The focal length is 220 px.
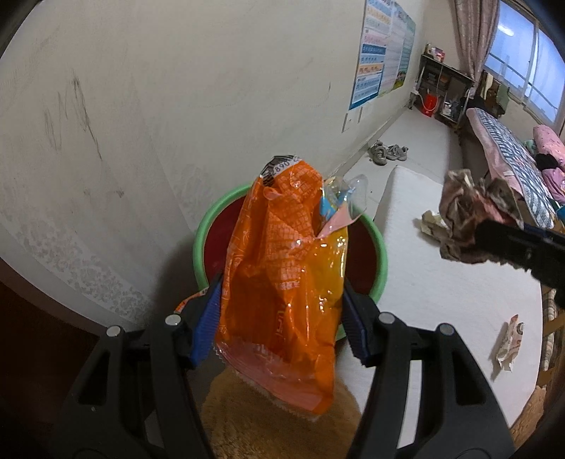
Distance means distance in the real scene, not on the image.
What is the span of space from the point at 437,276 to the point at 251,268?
1.015 feet

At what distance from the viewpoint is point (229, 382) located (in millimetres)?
139

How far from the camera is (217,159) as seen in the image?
15.10 inches

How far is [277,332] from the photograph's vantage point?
0.08m

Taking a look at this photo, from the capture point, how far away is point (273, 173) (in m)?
0.10

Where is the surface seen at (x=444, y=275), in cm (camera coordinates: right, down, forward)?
(25.7, 8.4, 26.4)

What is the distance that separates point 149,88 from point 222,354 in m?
0.30

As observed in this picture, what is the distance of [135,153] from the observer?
243mm

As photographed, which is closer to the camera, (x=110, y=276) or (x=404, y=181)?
(x=110, y=276)

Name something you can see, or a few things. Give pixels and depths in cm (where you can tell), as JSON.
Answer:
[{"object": "orange snack bag", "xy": [286, 282], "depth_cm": 8.5}, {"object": "green-rimmed red bin", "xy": [205, 233], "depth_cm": 26.3}, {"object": "bed", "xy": [509, 155]}, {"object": "paper wad", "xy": [470, 215]}, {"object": "small wrapper", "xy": [509, 339]}]

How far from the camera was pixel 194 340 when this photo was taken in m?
0.07

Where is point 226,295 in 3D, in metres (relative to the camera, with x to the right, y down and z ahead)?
(-0.027, 0.036, 0.099)

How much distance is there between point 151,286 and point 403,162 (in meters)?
1.43

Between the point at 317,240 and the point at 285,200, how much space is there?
0.02 metres

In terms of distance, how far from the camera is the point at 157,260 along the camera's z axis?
381mm

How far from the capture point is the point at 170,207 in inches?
13.77

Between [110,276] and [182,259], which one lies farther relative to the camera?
[182,259]

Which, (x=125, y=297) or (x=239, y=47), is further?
(x=125, y=297)
